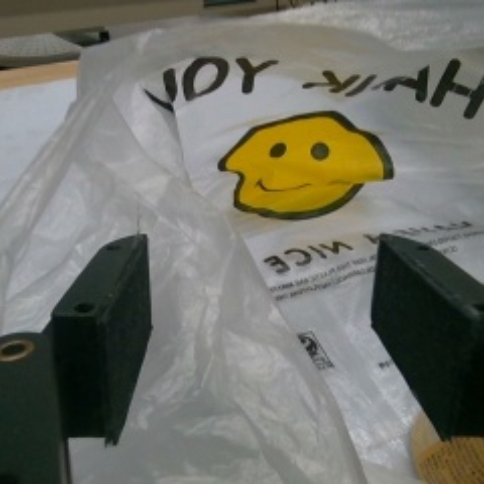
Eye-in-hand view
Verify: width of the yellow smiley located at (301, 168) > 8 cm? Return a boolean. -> False
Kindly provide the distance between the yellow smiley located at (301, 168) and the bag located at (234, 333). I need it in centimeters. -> Approx. 12.3 cm.
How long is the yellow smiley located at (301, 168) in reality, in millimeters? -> Approx. 94 mm.
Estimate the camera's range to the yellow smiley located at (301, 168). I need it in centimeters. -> Approx. 27.5 cm.
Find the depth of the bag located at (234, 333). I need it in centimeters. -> Approx. 20.3 cm.
